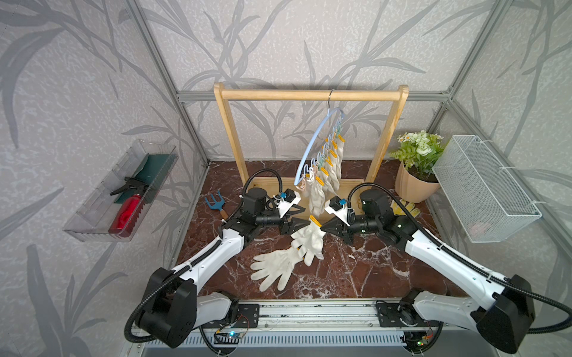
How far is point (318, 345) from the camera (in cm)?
70.5
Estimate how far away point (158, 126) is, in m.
0.88
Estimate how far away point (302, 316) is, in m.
0.76
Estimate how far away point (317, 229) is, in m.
0.72
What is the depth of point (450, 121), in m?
1.00
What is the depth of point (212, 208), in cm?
102.5
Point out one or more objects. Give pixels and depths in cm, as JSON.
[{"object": "potted white flower plant", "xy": [415, 181], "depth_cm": 90.9}, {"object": "white wire basket", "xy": [486, 200], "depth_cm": 64.8}, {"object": "aluminium front rail", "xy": [309, 316], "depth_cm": 76.4}, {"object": "green trowel in tray", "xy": [152, 163], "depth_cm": 78.6}, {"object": "red spray bottle", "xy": [125, 221], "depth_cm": 57.4}]
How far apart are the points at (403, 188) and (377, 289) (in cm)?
45.0
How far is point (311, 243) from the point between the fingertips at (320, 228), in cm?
7.5
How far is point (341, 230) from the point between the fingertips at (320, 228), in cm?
7.9
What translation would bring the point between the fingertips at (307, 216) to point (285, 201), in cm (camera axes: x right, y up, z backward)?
-6.9, 6.0, 8.6
